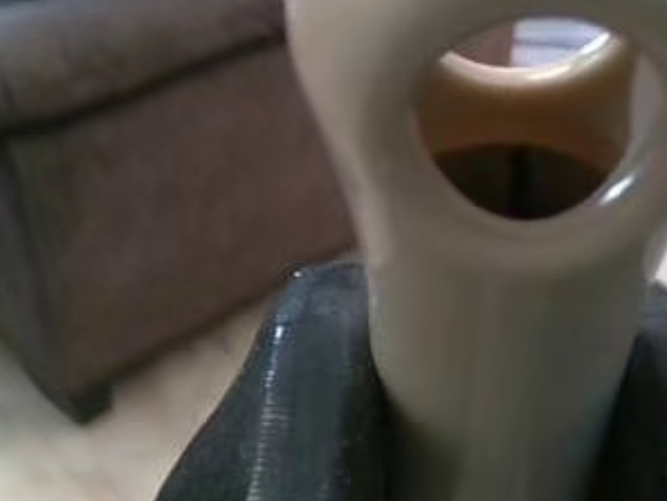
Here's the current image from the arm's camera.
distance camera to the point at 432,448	3.0 inches
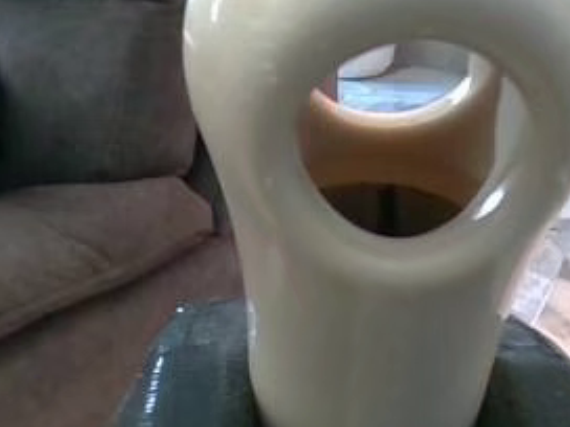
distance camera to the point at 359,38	2.6 inches
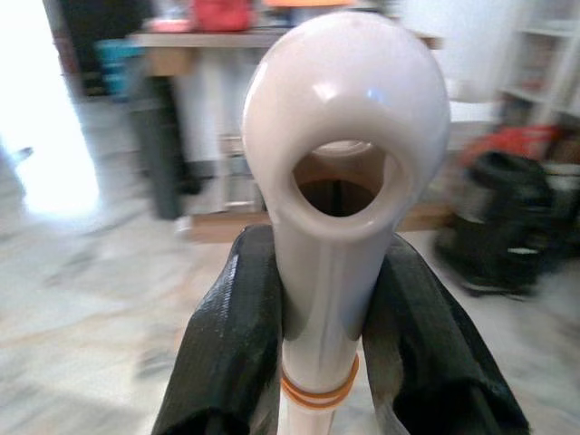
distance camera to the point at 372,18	2.4 inches
